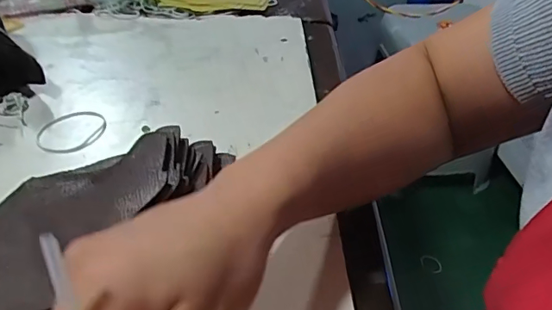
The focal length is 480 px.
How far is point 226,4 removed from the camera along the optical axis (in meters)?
0.615

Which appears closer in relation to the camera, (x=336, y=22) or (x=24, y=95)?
(x=24, y=95)

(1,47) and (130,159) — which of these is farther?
(1,47)

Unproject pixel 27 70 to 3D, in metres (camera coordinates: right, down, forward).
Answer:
(-0.231, -0.079, 0.447)

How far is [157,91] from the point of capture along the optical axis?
0.456 metres

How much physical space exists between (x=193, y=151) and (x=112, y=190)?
0.256 feet

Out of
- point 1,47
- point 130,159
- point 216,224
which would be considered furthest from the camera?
point 1,47

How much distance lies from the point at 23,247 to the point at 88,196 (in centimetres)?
4.4

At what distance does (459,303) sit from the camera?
1222 mm

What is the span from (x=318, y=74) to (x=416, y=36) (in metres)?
1.018

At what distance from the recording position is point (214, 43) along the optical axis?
531 mm

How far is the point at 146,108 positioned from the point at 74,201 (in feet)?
0.558

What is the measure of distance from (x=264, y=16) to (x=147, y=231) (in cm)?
47.7

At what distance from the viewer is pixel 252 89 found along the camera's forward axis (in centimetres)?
48.5

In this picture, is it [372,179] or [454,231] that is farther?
[454,231]

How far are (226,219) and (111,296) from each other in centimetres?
5.6

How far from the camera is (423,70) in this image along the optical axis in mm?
324

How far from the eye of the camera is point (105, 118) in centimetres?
42.6

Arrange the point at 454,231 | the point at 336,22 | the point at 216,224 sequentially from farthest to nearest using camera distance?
the point at 336,22 → the point at 454,231 → the point at 216,224

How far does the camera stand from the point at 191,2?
0.607 meters

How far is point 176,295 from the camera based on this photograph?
0.574 ft

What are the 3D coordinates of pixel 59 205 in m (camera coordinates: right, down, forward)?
(-0.127, 0.030, 0.282)

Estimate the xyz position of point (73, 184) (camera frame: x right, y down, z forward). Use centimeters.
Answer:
(-12.3, 1.8, 29.3)
